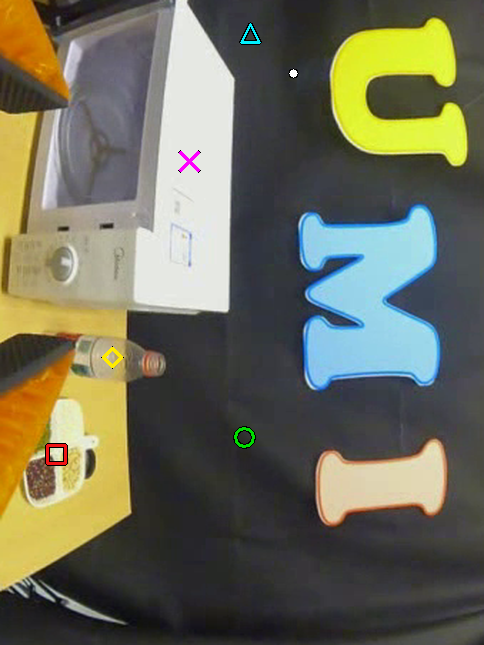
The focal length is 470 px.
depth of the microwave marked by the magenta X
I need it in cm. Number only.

56.3

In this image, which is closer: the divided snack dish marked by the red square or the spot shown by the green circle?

divided snack dish marked by the red square

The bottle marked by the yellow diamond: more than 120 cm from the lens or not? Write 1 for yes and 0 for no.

0

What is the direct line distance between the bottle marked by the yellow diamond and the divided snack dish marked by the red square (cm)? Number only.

20.9

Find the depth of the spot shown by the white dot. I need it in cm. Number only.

85.7

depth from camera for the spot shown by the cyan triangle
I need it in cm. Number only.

87.3

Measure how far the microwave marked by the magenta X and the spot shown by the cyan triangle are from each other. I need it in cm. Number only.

54.2

